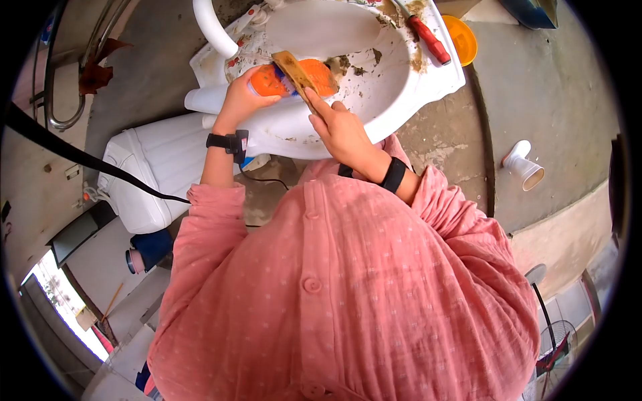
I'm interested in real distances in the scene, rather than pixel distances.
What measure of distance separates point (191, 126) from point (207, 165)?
0.553 metres

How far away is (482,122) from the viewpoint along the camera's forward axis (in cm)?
83.3

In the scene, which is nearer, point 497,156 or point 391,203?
point 391,203

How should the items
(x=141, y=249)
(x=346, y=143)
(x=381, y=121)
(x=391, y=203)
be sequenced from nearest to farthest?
(x=391, y=203)
(x=346, y=143)
(x=381, y=121)
(x=141, y=249)

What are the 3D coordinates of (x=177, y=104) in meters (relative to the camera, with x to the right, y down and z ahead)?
(-0.484, -0.297, 0.577)

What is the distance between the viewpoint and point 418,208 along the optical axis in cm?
26.0

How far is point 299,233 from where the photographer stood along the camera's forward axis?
21.9 cm

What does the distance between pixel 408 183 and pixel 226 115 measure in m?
0.323

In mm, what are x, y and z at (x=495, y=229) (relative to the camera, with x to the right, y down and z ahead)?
(260, 59, 201)

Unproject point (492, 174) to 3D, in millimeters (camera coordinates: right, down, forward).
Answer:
(1099, -83, 894)

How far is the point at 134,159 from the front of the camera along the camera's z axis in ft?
1.815

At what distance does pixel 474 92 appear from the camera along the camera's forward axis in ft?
2.595

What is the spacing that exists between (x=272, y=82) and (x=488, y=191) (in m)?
1.433

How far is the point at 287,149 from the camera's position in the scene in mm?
481

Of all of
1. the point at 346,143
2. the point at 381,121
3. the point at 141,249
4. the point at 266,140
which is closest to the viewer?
the point at 346,143

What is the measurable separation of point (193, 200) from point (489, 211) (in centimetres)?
160.5

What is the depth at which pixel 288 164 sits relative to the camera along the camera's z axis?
1.388m

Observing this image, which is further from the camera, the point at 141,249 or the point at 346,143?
the point at 141,249

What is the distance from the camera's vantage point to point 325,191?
28.1 cm

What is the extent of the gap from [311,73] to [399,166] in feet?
0.920

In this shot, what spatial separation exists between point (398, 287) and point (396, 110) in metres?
0.353

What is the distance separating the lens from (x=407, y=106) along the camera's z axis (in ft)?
1.215

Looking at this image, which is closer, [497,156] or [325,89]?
[325,89]
